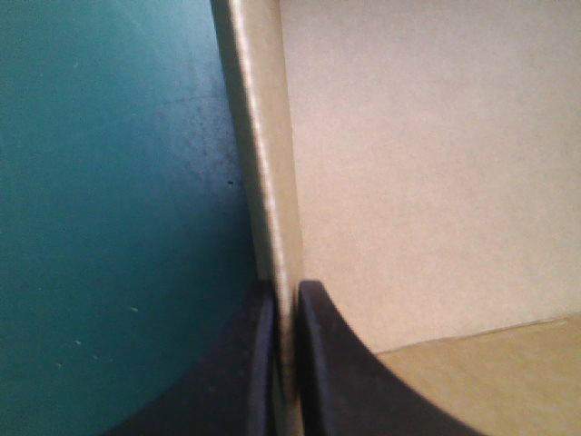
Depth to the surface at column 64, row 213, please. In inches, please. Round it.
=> The surface at column 64, row 213 sits about 9 inches away.
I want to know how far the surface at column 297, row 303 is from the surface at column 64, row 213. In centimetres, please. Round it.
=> That's roughly 15 centimetres.
